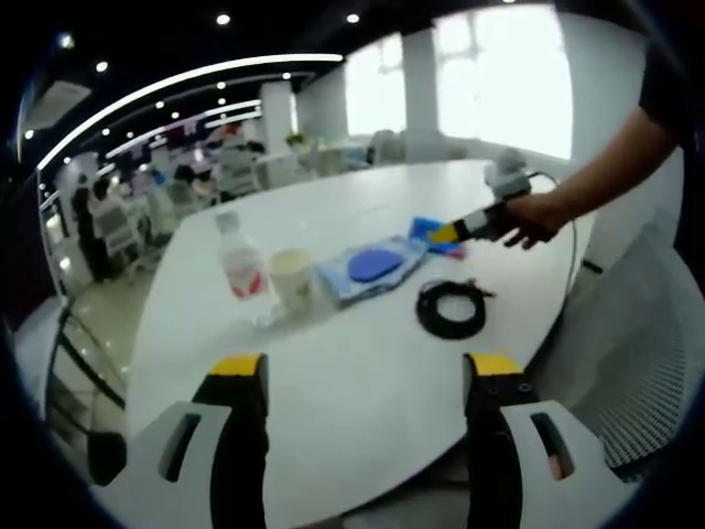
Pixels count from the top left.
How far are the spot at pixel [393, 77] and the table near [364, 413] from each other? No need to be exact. Approx. 4.12m
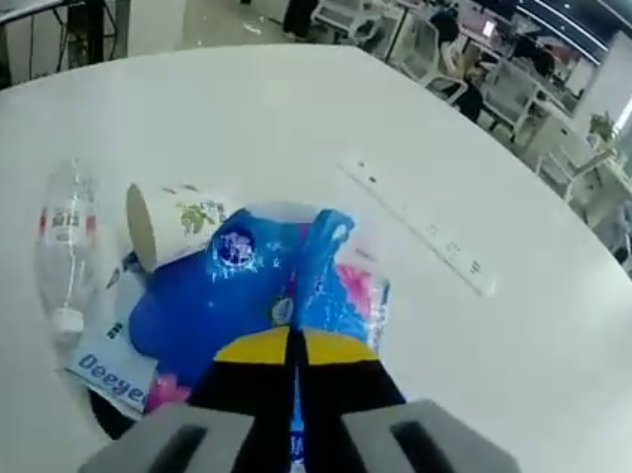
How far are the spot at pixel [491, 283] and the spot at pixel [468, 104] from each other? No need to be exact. Approx. 2.27m
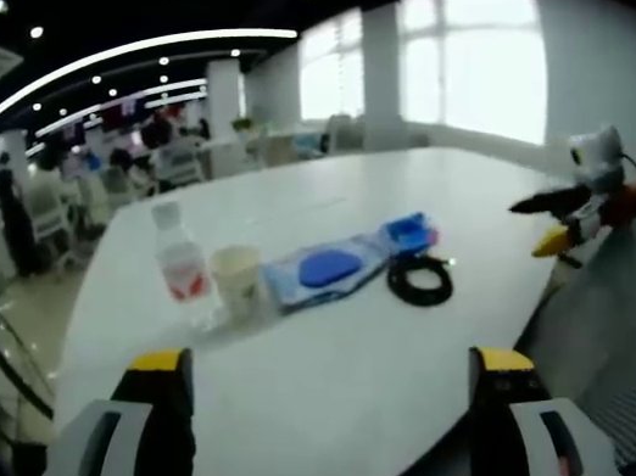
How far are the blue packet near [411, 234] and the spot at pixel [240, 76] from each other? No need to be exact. Approx. 6.71m
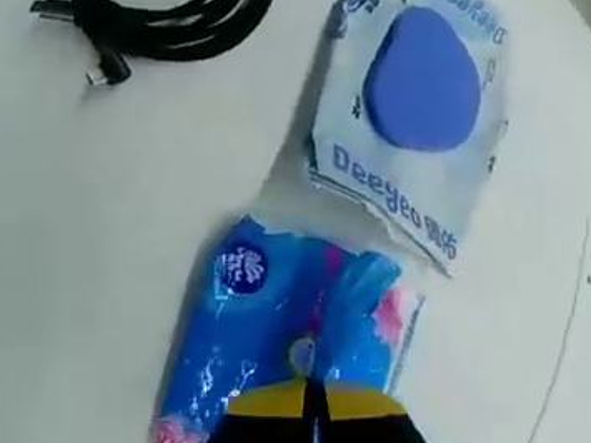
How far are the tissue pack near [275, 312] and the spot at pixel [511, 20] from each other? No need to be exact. Approx. 0.38m
